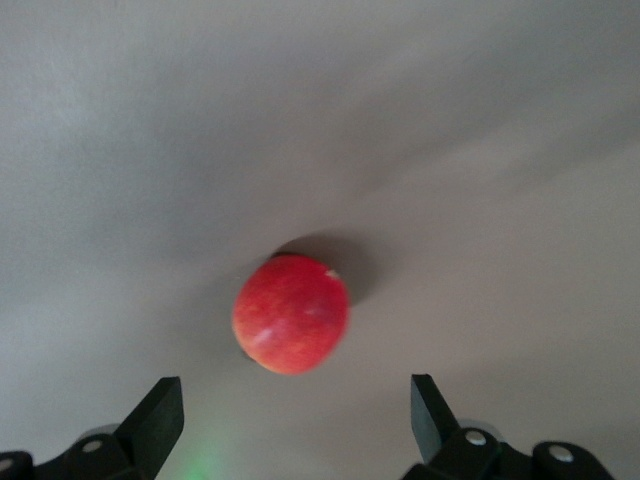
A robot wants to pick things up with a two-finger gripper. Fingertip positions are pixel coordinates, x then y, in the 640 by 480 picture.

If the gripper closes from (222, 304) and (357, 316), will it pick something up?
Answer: Yes

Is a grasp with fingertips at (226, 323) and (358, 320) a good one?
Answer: Yes

